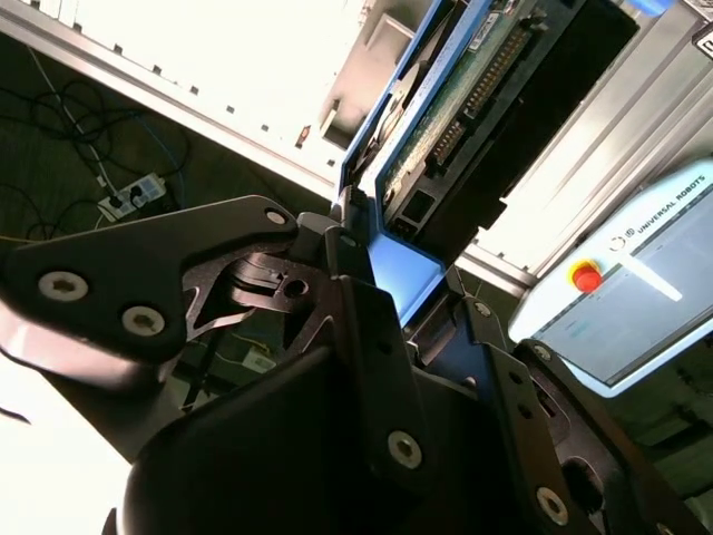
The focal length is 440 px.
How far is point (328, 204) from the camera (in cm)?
141.4
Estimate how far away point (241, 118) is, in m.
0.465
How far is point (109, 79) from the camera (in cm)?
44.3
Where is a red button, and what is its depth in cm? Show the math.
Position in the image: (585, 278)
Opposite edges: (581, 266), (593, 291)
Size in pixels = √((593 − 581)² + (291 − 266)²) = 28 px
Physical size ≈ 3.2 cm
Depth = focal length × physical size ÷ size in pixels = 440 × 3.2 ÷ 28 = 50.3 cm
